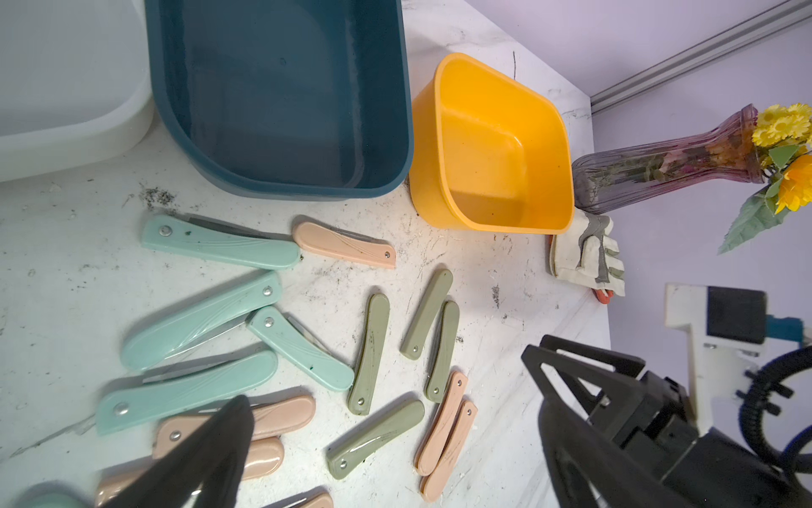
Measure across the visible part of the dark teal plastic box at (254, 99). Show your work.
True size ≈ 16.5 cm
Endpoints: (154, 99), (410, 99)
Size in the image = 410 − 154 = 256 px
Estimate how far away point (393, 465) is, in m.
0.268
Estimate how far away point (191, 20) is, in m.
0.205
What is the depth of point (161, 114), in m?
0.139
